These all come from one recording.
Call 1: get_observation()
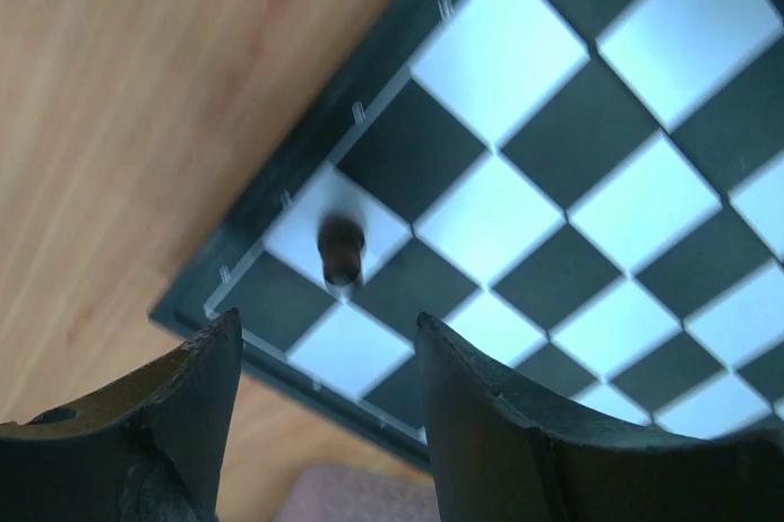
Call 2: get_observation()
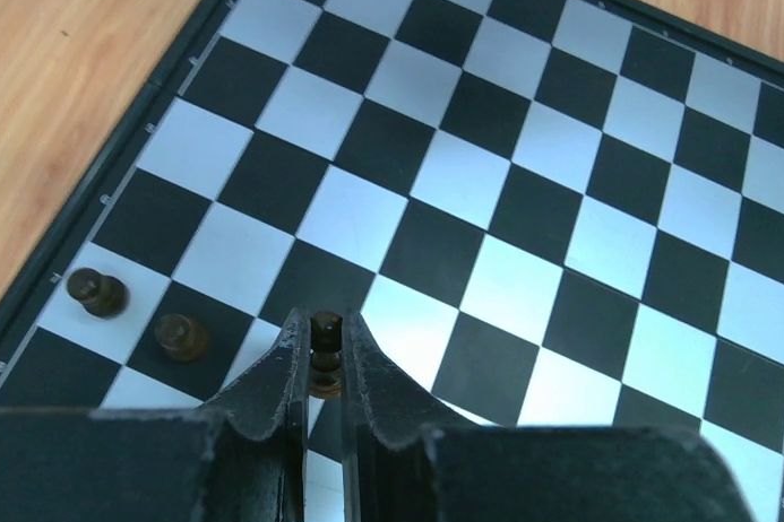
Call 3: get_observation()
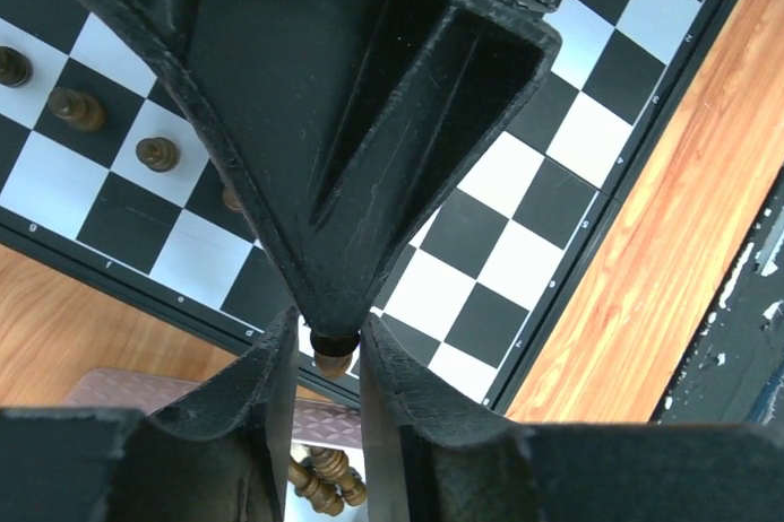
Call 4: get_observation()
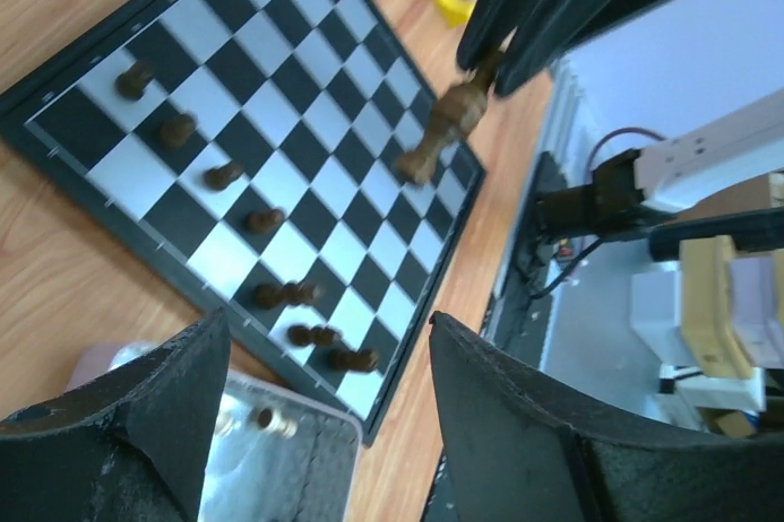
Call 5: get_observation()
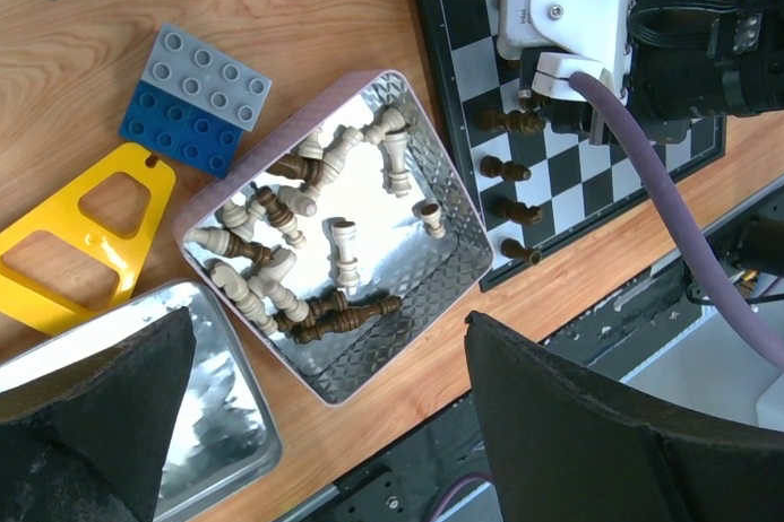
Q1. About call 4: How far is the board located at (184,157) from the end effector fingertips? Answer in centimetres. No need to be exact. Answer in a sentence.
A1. The distance from the fingertips to the board located at (184,157) is 19cm.

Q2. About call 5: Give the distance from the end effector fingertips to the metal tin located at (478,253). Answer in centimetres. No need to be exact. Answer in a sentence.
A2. The separation between the fingertips and the metal tin located at (478,253) measures 26cm.

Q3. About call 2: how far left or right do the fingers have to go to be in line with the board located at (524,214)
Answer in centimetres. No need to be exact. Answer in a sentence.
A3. Measured sideways from the fingers, the position of the board located at (524,214) is 8cm to the right.

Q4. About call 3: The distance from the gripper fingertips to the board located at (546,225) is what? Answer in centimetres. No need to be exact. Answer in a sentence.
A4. The distance separating the board located at (546,225) from the fingertips is 15cm.

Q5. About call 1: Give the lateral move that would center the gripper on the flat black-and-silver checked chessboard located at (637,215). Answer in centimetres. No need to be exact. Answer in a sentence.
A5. I need to move sideways to line up with the flat black-and-silver checked chessboard located at (637,215), and the move is 10cm to the right.

